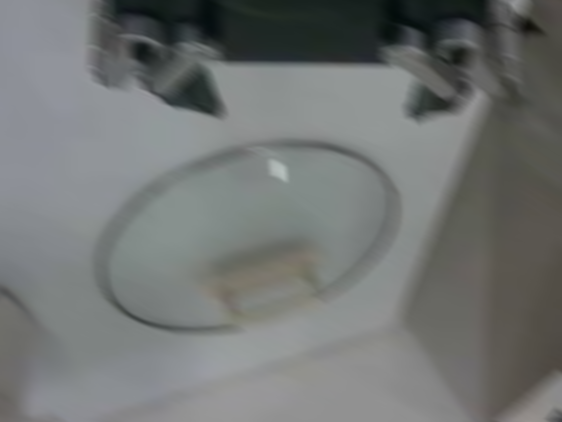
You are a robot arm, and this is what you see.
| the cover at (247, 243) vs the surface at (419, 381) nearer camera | the cover at (247, 243) |
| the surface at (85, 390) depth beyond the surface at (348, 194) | 14.6 centimeters |
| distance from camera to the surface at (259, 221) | 42.2 centimeters |
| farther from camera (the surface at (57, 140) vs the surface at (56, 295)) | the surface at (56, 295) |
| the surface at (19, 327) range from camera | 39.9 centimeters |
